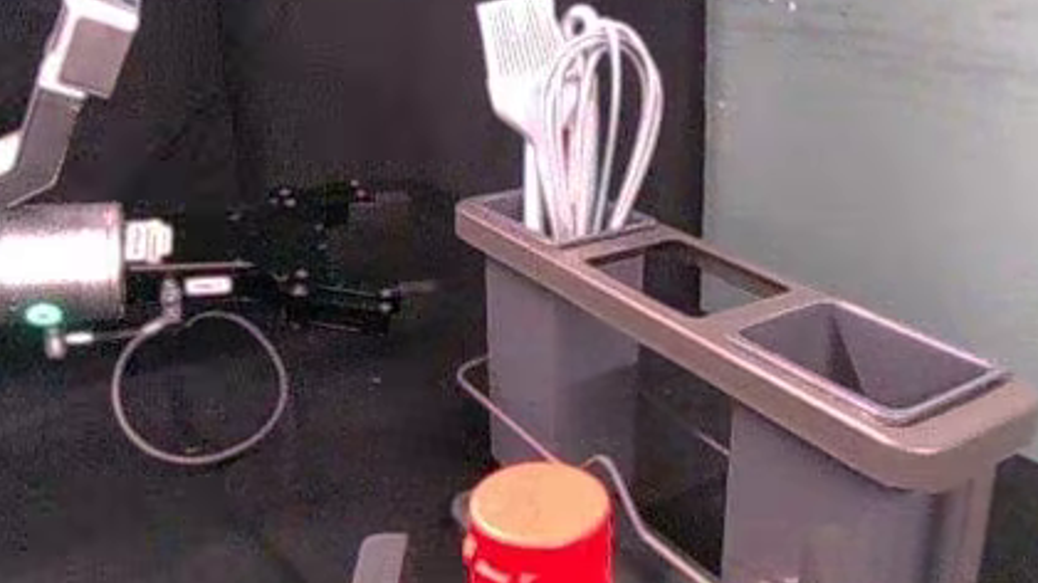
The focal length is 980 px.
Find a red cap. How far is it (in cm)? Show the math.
Location: (537, 544)
Edges: (465, 549), (611, 549)
Size in the image = 611 - 465 = 146 px
Physical size ~ 2.9 cm
Distance = focal length * physical size / size in the image = 980 * 2.9 / 146 = 19.5 cm
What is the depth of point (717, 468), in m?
0.534
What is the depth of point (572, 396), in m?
0.391
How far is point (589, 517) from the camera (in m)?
0.189
